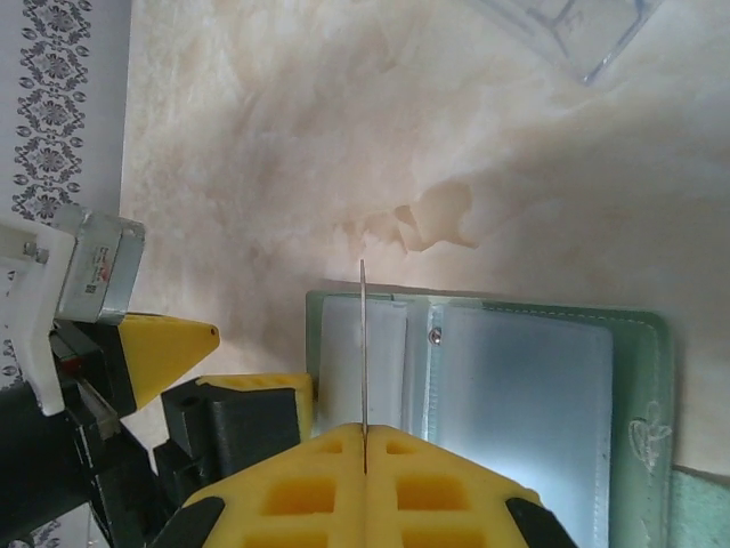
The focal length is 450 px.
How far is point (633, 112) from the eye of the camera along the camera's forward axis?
0.127 meters

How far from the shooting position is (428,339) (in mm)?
180

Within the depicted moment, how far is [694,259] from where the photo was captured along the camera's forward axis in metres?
0.115

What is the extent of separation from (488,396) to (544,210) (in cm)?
6.7

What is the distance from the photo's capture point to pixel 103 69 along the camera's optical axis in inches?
23.59

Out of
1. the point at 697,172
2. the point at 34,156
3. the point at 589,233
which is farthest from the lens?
the point at 34,156

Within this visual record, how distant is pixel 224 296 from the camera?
1.064ft

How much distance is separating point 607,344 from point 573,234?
0.113ft

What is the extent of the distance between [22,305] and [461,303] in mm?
166

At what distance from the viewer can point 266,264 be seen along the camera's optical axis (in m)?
0.279

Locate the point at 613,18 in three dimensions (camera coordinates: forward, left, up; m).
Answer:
(0.132, -0.074, 0.077)

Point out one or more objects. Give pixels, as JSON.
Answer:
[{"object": "black credit card", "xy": [363, 344]}]

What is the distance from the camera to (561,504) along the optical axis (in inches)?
5.35

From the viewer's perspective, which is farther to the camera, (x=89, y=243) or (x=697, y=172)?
(x=89, y=243)

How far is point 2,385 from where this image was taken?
546 mm

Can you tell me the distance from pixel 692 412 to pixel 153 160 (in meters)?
0.490

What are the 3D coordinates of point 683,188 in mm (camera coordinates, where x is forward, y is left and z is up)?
(117, -84, 24)

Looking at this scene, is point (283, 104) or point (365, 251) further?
point (283, 104)
